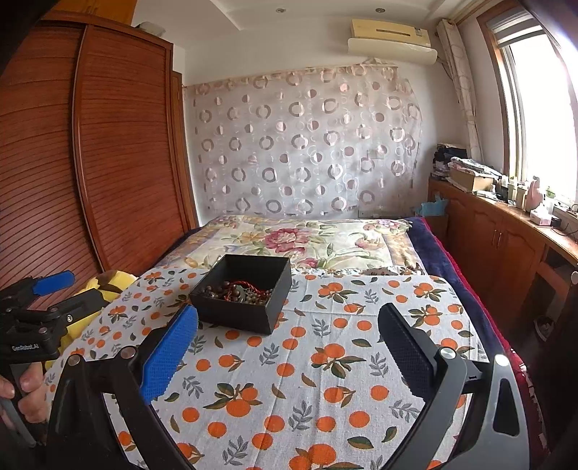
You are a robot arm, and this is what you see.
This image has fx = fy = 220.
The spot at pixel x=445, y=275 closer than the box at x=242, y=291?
Nope
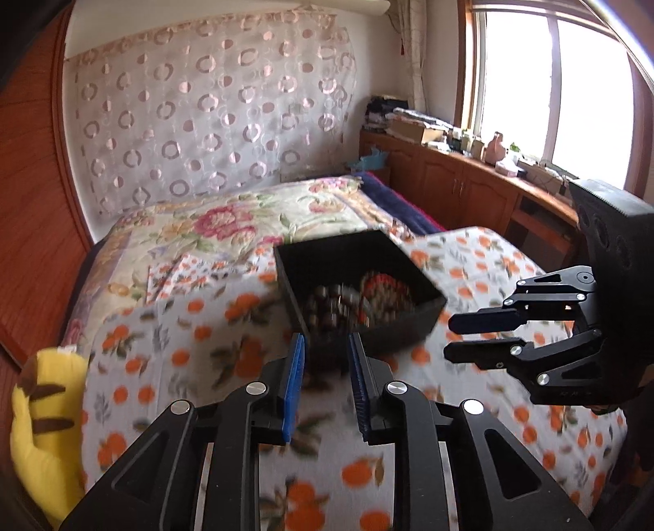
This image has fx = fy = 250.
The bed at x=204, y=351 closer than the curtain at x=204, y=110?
Yep
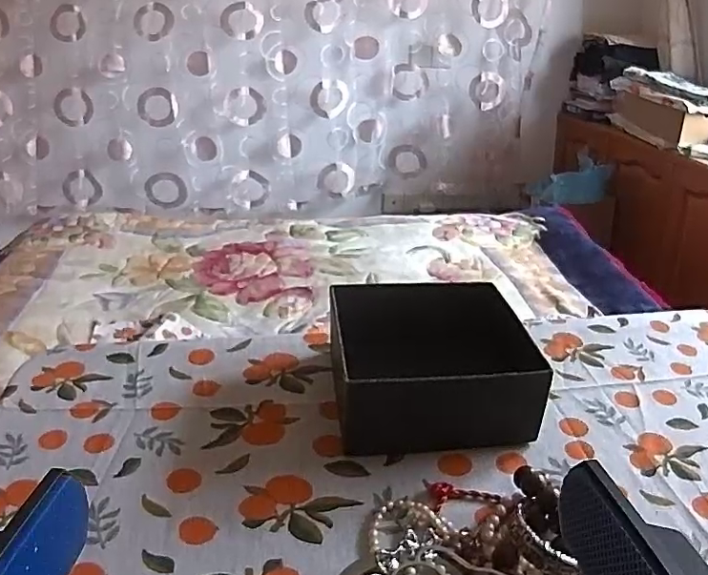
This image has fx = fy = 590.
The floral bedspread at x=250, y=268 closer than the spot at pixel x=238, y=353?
Nope
